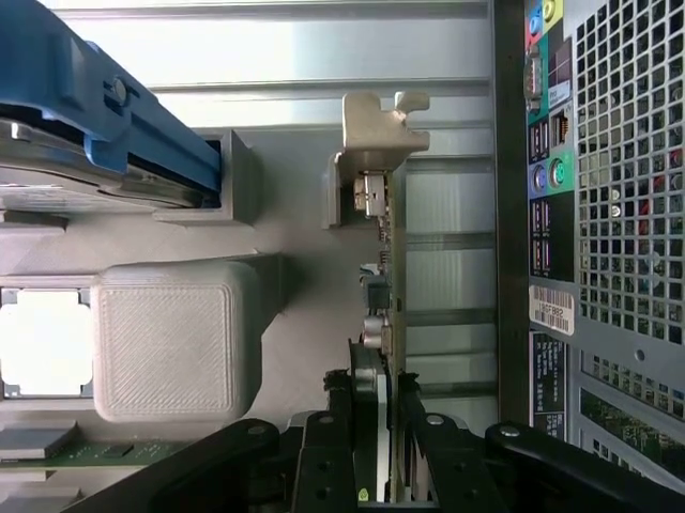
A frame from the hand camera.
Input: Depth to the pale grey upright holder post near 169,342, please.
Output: About 2.9 inches.
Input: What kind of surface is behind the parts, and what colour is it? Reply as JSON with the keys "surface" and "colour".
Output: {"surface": "smooth, flat surface with ridged metal-looking strips beside it", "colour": "grey"}
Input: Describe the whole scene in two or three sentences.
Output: A black gripper at the bottom of the view is holding a circuit card, seen edge-on, with a metal bracket at its far end. On the left are a blue plastic frame around a metal part, a pale grey rounded block, a bright square part and a green circuit board. On the right is the back of a computer, with coloured ports and a metal grille.
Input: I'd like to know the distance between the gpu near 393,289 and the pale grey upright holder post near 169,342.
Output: About 3.4 inches.
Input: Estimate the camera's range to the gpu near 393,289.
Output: About 5.7 inches.
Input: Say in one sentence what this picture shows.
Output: A black gripper holds a computer expansion card with a metal bracket, with other computer parts to the left and the back panel of a computer case to the right.
